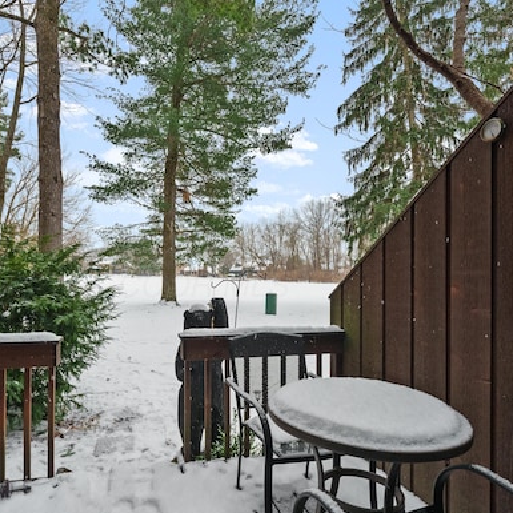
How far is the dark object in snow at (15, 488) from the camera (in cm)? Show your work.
Edge pixels: (0, 494), (31, 487)
True size ≈ 17.4 cm
Size in pixels = sqrt((31 - 0)^2 + (494 - 487)^2) = 32 px
Focal length ≈ 420 px
Depth = focal length * true size / size in pixels = 420 * 17.4 / 32 = 228.4 cm
